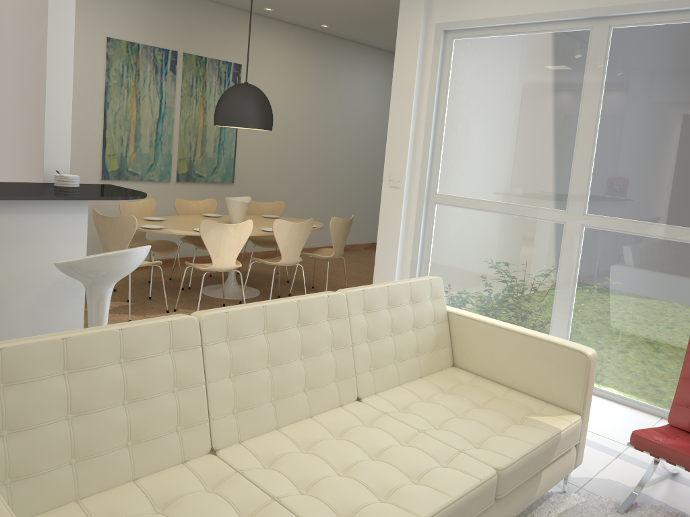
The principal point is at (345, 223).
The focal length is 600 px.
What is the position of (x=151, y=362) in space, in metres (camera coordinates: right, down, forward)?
(-0.66, 0.48, 2.03)

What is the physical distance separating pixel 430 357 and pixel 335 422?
0.83 m

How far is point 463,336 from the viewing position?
324 cm

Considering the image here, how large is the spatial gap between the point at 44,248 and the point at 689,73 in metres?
3.99

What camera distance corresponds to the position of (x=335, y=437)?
2.40 meters

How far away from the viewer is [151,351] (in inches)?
80.4

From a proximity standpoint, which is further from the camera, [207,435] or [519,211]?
[519,211]

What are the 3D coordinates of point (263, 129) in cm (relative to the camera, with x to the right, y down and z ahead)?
(-80, -93, 590)

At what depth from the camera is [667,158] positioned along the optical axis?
12.8 feet

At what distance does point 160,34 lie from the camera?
6.69 meters

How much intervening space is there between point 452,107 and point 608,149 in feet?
4.47

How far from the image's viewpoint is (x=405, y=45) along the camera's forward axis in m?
5.17

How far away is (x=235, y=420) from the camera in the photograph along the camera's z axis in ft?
7.38

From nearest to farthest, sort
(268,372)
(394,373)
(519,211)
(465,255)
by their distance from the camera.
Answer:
(268,372)
(394,373)
(519,211)
(465,255)

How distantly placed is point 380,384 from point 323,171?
6.20 metres

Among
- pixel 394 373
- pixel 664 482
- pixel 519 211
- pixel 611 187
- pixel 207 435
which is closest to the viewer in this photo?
pixel 207 435

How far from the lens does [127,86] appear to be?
6.48m

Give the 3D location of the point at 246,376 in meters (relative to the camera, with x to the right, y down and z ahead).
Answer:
(-0.38, 0.59, 2.30)

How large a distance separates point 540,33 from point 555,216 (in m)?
1.38

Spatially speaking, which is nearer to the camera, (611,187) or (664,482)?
(664,482)

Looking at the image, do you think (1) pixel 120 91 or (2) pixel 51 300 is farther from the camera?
(1) pixel 120 91

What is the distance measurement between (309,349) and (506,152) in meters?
2.81

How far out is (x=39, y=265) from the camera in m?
3.12
